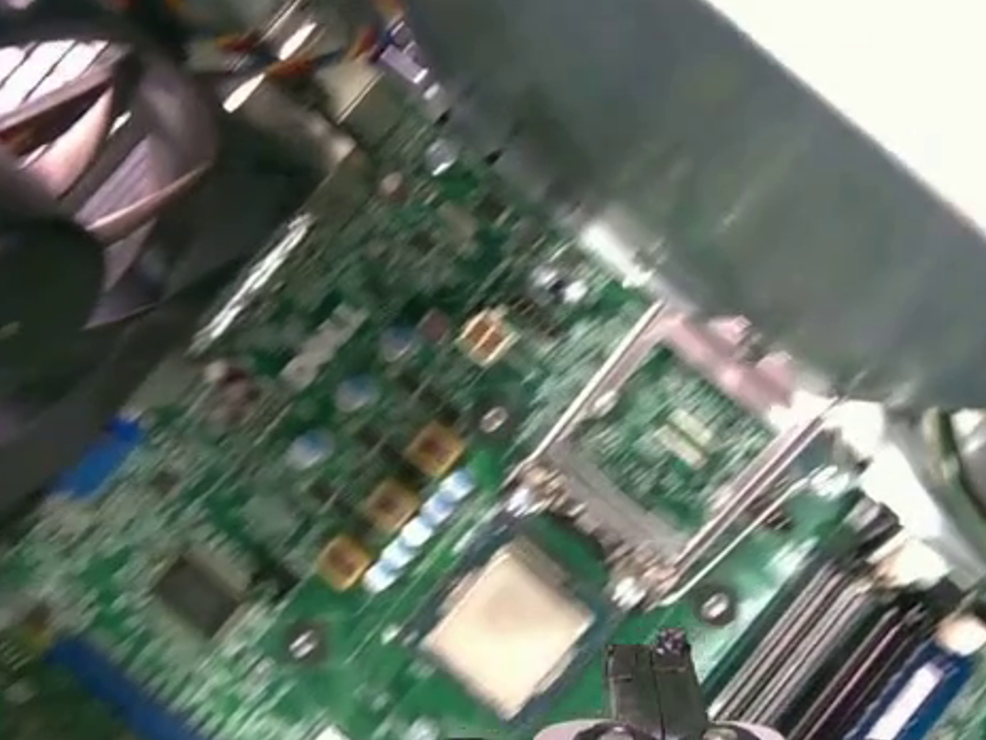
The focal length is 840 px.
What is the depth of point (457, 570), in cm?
21.4
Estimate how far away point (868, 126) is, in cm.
8.2
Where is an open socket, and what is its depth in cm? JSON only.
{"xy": [666, 445], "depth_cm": 22.1}
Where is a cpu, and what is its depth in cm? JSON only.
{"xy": [506, 621], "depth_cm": 21.2}
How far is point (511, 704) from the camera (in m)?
0.212
